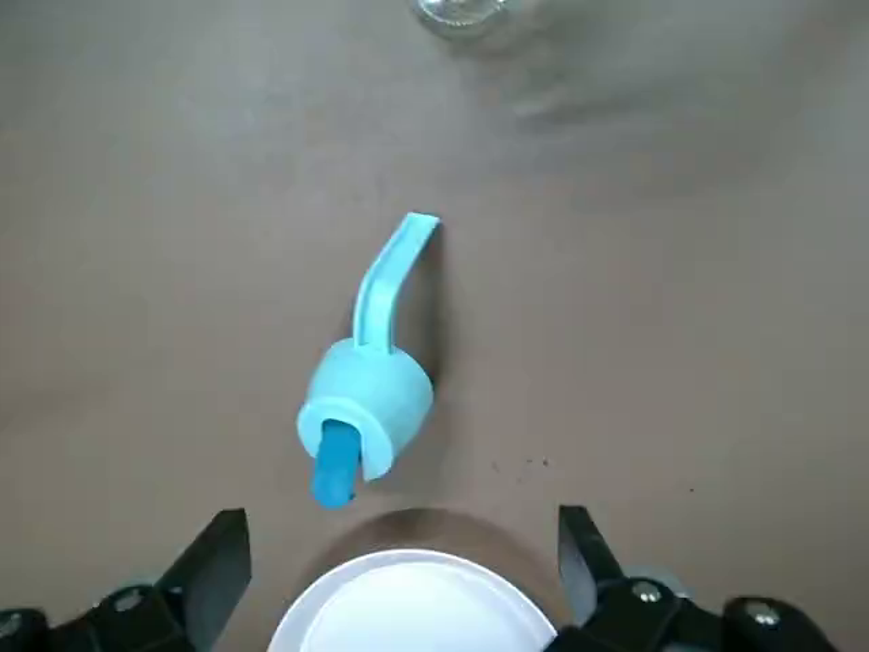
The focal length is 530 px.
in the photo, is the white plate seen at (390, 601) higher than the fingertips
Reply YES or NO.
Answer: NO.
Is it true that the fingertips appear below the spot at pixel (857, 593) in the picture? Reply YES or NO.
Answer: NO.
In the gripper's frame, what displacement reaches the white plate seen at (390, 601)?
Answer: Left 1.9 cm / down 12.1 cm / forward 13.7 cm.
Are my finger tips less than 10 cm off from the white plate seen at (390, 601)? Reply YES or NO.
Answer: NO.
